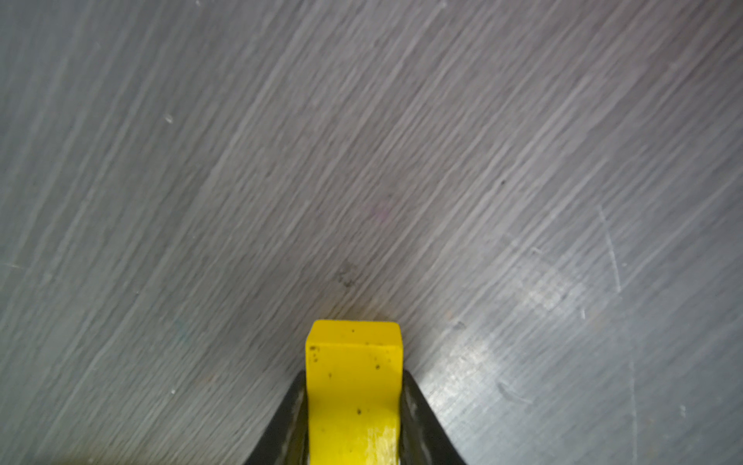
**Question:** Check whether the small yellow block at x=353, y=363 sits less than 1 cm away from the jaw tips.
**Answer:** No

